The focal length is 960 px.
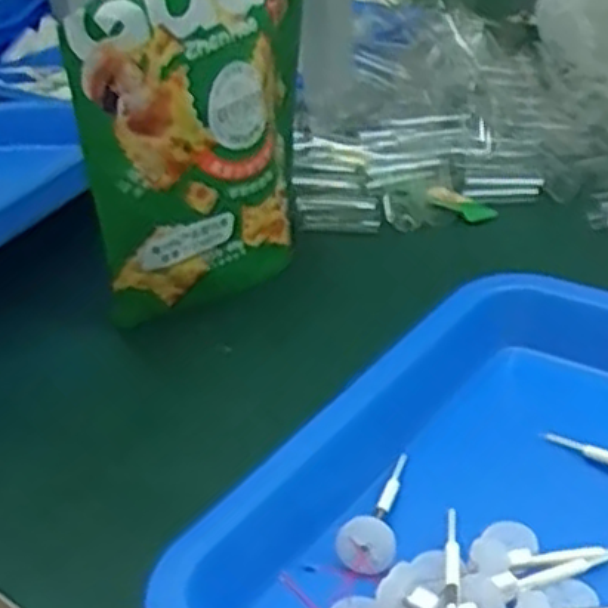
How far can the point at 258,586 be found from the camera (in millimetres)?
341

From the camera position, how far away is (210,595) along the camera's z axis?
0.325 m

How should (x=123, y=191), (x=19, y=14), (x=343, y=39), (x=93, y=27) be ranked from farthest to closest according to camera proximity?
(x=19, y=14), (x=343, y=39), (x=123, y=191), (x=93, y=27)

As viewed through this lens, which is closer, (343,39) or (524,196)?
(524,196)

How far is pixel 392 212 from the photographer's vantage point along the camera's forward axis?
604mm

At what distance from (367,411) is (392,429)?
0.052ft

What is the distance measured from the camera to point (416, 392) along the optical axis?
1.346ft

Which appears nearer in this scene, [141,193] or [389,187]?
[141,193]

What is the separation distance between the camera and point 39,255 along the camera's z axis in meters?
0.567

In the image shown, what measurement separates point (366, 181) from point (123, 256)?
19.7 cm

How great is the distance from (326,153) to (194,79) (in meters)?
0.210

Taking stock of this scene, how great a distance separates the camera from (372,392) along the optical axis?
1.304 feet

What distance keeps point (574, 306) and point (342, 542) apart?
17.2 cm

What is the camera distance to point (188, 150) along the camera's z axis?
18.96 inches

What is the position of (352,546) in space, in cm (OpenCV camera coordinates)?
(1.7, 8.7, 34.0)

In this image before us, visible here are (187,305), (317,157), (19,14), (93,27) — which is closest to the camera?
(93,27)

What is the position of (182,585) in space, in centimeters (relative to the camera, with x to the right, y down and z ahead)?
(-4.0, 9.3, 31.5)

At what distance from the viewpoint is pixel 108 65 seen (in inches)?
17.12

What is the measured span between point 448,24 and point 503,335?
0.381 m

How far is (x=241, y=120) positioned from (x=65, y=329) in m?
0.161

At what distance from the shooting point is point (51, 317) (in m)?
0.590

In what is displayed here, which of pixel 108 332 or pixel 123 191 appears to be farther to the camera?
pixel 108 332

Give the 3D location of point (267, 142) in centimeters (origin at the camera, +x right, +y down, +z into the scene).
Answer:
(-1.9, -8.4, 51.0)
